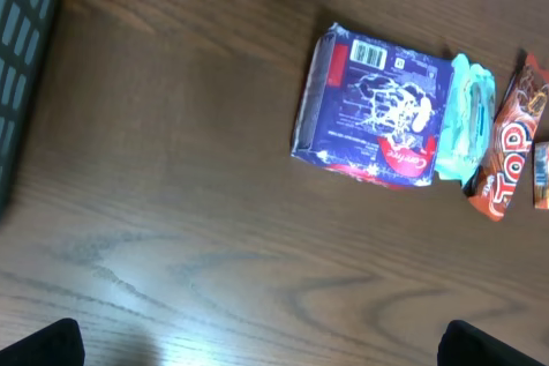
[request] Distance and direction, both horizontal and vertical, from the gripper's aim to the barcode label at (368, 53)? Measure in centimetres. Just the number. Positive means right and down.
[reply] (+9.6, -5.0)
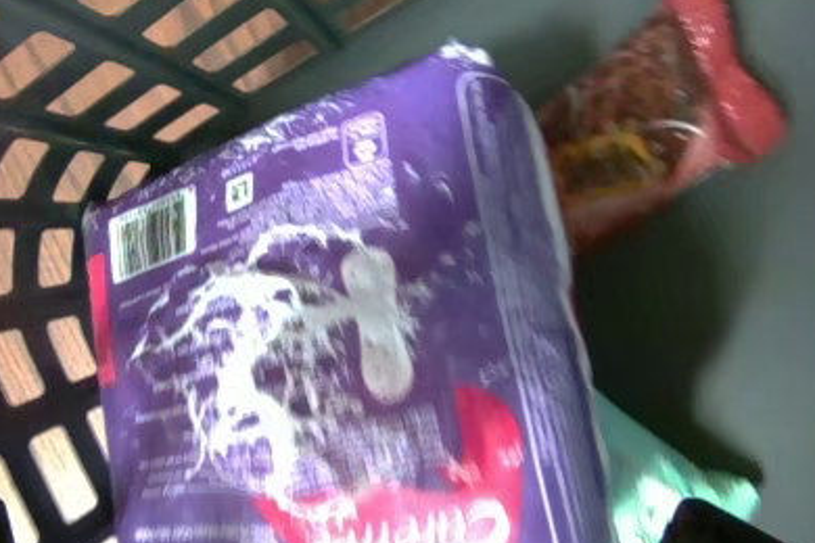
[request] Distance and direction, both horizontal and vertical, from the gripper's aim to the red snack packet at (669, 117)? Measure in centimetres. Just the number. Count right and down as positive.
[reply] (+9.2, -3.6)
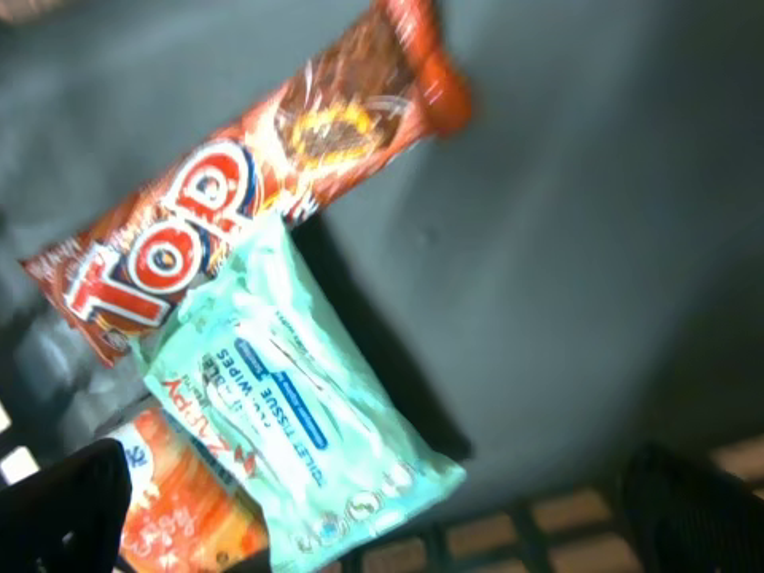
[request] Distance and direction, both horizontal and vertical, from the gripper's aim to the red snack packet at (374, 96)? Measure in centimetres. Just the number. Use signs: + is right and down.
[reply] (+0.1, -5.4)
